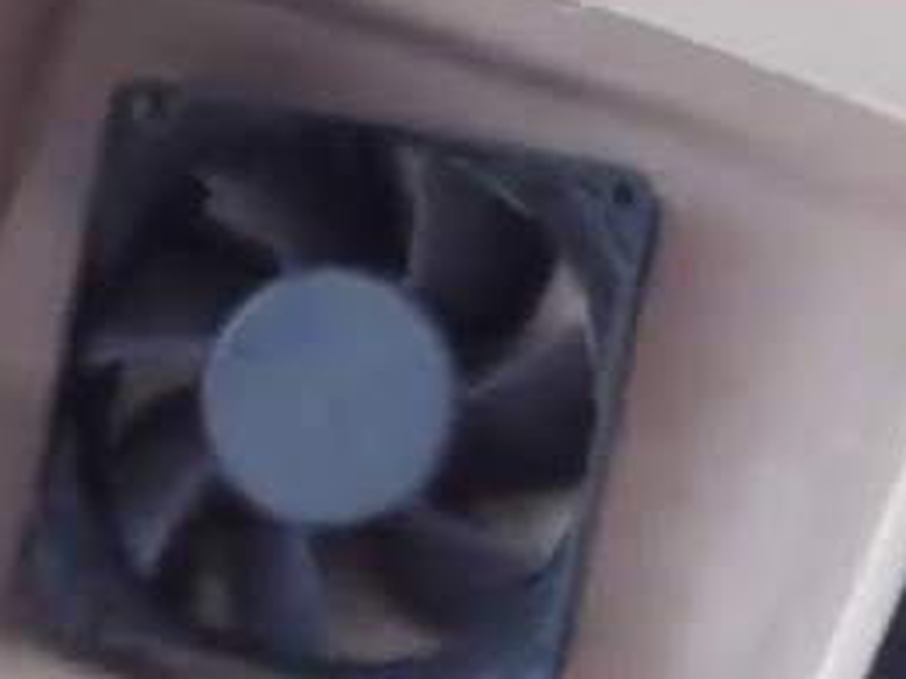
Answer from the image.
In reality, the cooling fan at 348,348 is 91 millimeters wide.
